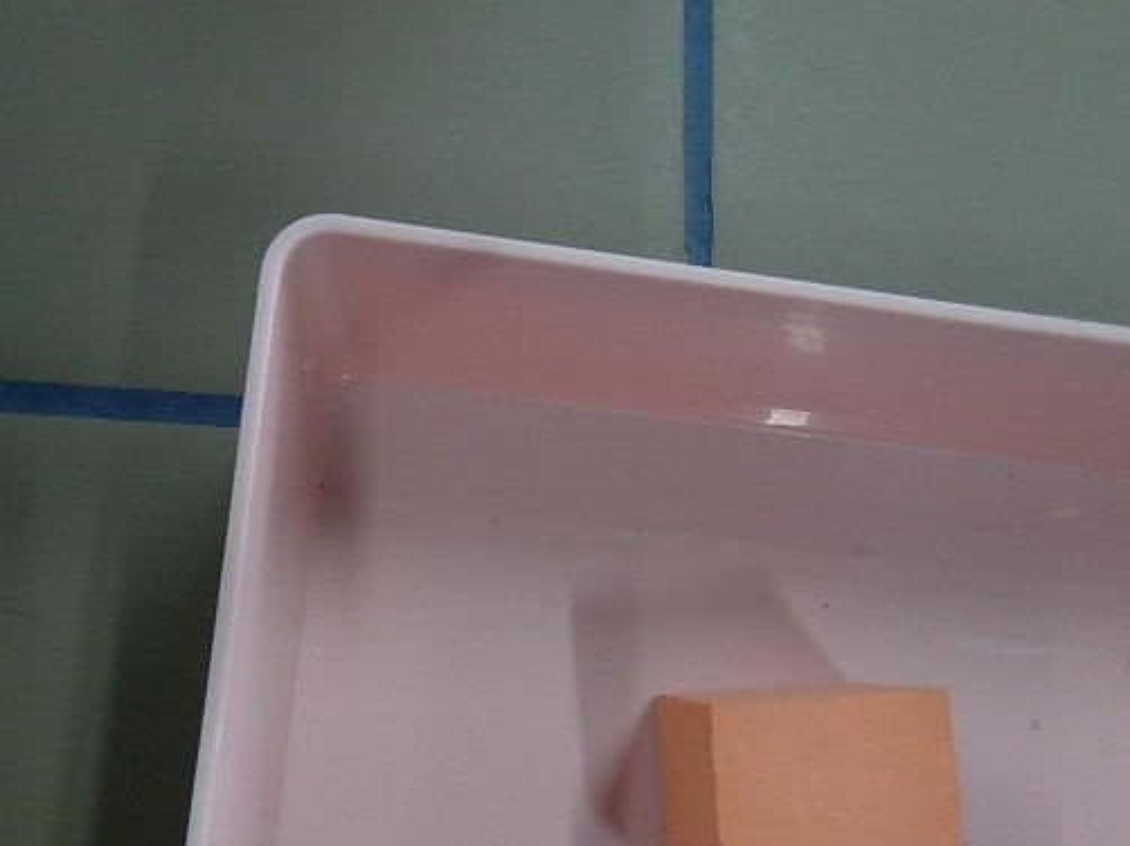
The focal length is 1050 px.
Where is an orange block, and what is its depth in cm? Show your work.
Location: (811, 797)
Opposite edges: (666, 827), (960, 806)
Size in the image = √((960 - 666)² + (827 - 806)²) = 295 px
Real size ≈ 8.1 cm
Depth = focal length × real size / size in the image = 1050 × 8.1 / 295 = 28.8 cm
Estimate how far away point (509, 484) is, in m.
0.328
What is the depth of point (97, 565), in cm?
31.5
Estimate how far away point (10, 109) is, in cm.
32.9
